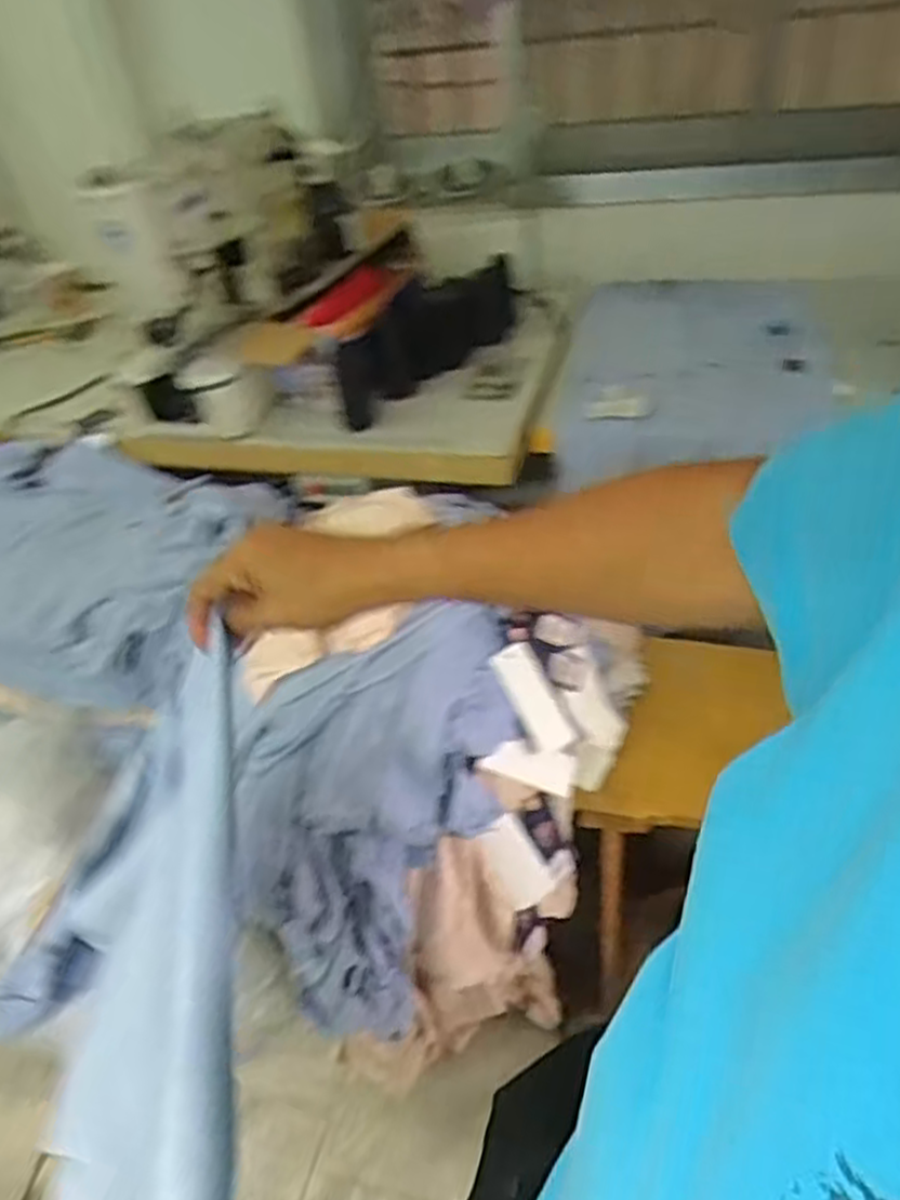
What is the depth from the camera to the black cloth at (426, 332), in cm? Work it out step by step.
Edge pixels: (336, 387), (510, 272)
Physical size across the line of sight ≈ 31.8 cm
Size in pixels = √((510 − 336)² + (387 − 272)²) = 209 px
Focal length ≈ 830 px
Depth = focal length × physical size / size in pixels = 830 × 31.8 / 209 = 126.3 cm
